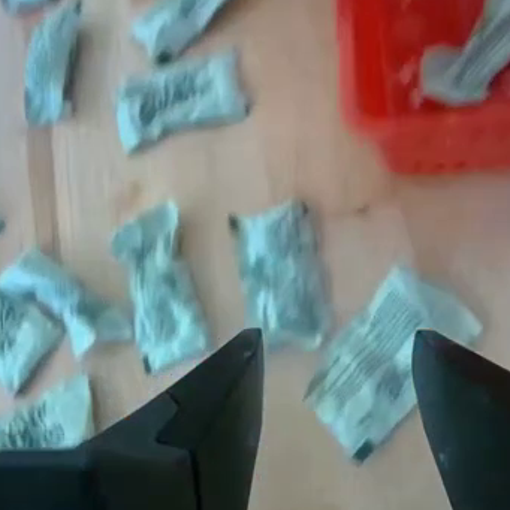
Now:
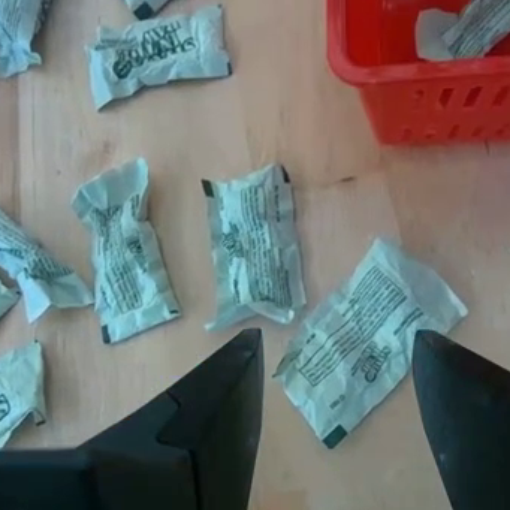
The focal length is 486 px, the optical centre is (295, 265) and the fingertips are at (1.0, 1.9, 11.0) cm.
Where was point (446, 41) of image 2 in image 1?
[449, 76]
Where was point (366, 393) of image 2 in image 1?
[391, 409]
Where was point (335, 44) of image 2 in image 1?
[347, 99]
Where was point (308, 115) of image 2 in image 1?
[323, 149]
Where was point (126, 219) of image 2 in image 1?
[160, 256]
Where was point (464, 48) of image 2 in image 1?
[465, 81]
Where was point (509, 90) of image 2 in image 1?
out of view
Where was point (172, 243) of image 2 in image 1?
[203, 275]
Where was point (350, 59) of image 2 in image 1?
[362, 111]
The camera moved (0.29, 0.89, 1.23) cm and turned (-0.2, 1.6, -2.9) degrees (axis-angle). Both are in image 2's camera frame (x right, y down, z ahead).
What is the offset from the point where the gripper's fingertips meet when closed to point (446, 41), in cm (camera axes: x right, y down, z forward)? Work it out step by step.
Match in image 1: (449, 76)
Lens distortion: small
With the camera's turn undone = (449, 76) rotated by (0.2, -1.6, 2.9) degrees = (444, 83)
Shift in y = 83 − 41 = 42 px
Pixels from centre = 83 − 265 = -182 px
Depth = (focal length × move down − pixels from centre × move ahead) / shift = (486 × 0.89 − (-182) × 1.23) / 42 = (432.54 − (-223.86)) / 42 = 656.4 / 42 = 15.6 cm
Right of the camera = (x − centre x) × depth / focal length = (446 − 295) × 15.6 / 486 = 4.8 cm
Down from the camera = (y − centre y) × depth / focal length = (41 − 265) × 15.6 / 486 = -7.2 cm
Offset = (right, down, depth) − fingertips = (4.8, -7.2, 15.6) − (1.0, 1.9, 11.0) = (3.8, -9.1, 4.6) cm
Between the fingers? no
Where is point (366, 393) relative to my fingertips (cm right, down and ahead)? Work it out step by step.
Match in image 1: (391, 409)
Lens distortion: small
With the camera's turn undone = (391, 409) rotated by (0.2, -1.6, 2.9) degrees = (370, 411)
Shift in y = 411 − 393 = 18 px
Pixels from centre = 411 − 265 = 146 px
Depth = (focal length × move down − pixels from centre × move ahead) / shift = (486 × 0.89 − 146 × 1.23) / 18 = (432.54 − 179.58) / 18 = 252.96 / 18 = 14.1 cm
Right of the camera = (x − centre x) × depth / focal length = (366 − 295) × 14.1 / 486 = 2.1 cm
Down from the camera = (y − centre y) × depth / focal length = (393 − 265) × 14.1 / 486 = 3.7 cm
Offset = (right, down, depth) − fingertips = (2.1, 3.7, 14.1) − (1.0, 1.9, 11.0) = (1.1, 1.8, 3.1) cm
Between the fingers? no
